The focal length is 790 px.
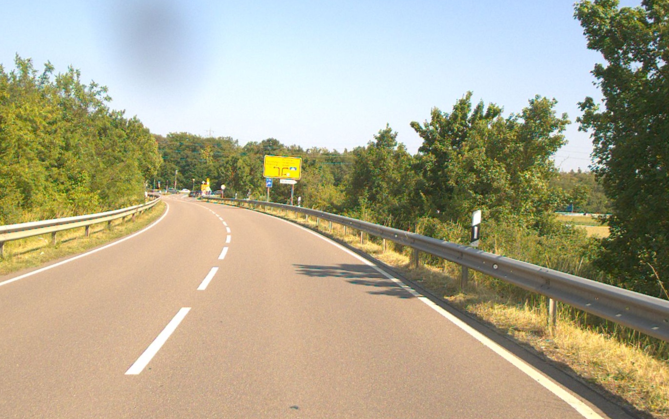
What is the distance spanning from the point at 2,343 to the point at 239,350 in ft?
7.97

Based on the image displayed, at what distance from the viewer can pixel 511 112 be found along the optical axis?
2545cm

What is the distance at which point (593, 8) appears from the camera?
13160 mm

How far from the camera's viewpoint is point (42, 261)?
54.3 feet

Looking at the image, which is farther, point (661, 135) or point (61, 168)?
point (61, 168)

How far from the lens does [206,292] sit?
12176mm

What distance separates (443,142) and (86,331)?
24.4 metres

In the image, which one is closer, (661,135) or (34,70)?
(661,135)

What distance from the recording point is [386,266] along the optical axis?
16870 mm

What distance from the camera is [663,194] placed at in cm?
1178

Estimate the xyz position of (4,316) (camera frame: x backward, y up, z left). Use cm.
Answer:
(-958, -126, 406)

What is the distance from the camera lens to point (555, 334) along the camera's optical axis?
8.68 m

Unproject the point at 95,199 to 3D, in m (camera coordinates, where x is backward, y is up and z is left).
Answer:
(-32.27, 0.39, 9.87)

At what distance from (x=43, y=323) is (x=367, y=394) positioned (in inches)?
183

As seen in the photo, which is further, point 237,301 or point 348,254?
point 348,254

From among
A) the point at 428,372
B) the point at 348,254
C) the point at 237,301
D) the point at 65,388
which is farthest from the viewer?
the point at 348,254

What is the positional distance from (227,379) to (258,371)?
17.1 inches

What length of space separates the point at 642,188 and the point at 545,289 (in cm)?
434

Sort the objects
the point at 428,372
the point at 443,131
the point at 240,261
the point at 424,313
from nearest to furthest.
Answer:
the point at 428,372 < the point at 424,313 < the point at 240,261 < the point at 443,131

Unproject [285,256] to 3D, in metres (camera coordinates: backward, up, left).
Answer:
(-19.25, -1.08, 1.20)

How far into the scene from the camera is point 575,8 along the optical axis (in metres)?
13.2

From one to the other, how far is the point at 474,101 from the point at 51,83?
57.3ft

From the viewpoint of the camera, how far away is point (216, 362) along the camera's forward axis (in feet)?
23.5
